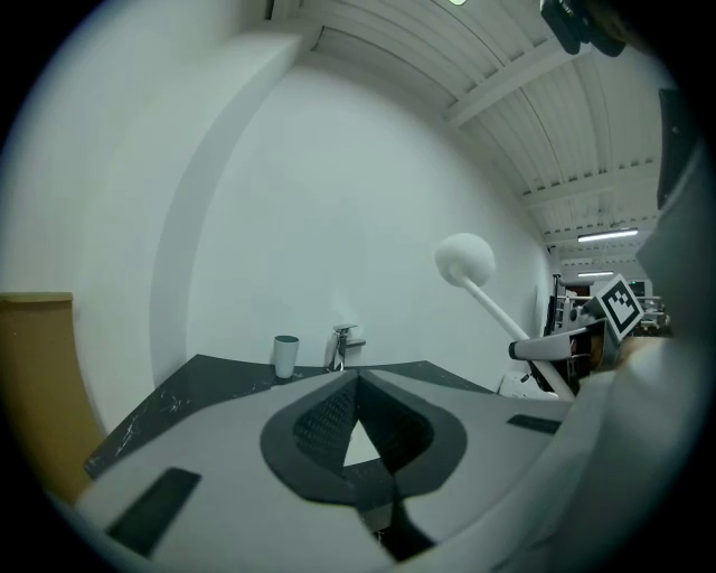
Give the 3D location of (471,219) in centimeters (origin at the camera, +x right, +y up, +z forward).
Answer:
(84.6, 50.8, 108.4)

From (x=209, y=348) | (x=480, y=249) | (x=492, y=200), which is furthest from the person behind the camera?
(x=492, y=200)

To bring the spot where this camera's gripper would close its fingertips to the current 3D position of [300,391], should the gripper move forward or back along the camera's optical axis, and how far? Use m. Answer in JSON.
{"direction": "back", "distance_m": 0.036}

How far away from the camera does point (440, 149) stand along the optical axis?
3.118 feet

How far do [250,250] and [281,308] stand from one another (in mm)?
252

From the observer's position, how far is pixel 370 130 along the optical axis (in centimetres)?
74.0

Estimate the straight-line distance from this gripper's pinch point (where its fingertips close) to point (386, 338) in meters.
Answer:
0.736

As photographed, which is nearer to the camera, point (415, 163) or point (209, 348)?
point (209, 348)

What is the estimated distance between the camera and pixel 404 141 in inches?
32.56

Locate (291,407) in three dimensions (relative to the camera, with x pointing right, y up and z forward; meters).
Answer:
(-0.028, -0.051, 0.059)

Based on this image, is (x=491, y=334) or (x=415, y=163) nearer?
(x=415, y=163)

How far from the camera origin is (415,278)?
86.9 centimetres

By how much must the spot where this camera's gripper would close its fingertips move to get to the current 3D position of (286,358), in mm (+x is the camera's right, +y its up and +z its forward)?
(-257, -194, 422)

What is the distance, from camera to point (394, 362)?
32.74 inches

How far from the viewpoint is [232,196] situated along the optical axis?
1.696 ft

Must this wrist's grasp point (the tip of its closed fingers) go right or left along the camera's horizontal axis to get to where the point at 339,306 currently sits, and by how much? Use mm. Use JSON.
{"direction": "left", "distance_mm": 91}

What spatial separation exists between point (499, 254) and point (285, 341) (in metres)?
1.780

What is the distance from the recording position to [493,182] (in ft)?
4.142

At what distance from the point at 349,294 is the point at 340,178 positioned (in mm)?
533

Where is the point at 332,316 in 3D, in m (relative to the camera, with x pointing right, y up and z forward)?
(-0.110, -0.122, 0.699)

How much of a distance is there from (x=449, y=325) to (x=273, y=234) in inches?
42.81

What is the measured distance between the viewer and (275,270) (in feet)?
1.983

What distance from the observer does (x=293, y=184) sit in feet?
2.001

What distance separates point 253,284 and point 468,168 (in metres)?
1.705

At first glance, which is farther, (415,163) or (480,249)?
(415,163)

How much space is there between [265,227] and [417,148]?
1028 mm

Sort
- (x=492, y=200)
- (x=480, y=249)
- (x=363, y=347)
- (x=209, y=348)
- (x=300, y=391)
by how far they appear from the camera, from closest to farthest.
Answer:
(x=300, y=391) < (x=480, y=249) < (x=209, y=348) < (x=363, y=347) < (x=492, y=200)
